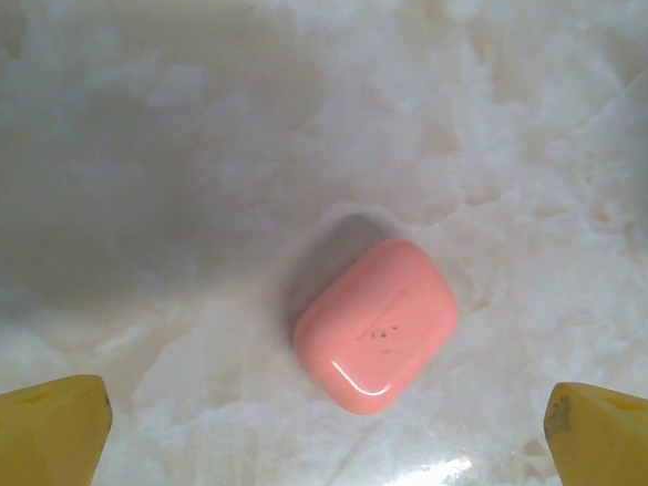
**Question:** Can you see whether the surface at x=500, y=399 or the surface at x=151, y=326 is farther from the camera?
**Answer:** The surface at x=500, y=399

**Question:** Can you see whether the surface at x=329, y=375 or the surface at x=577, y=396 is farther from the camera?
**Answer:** The surface at x=329, y=375

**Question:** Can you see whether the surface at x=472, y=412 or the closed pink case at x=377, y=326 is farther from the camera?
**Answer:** The surface at x=472, y=412

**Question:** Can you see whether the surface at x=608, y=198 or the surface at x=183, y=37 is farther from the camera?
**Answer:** The surface at x=608, y=198

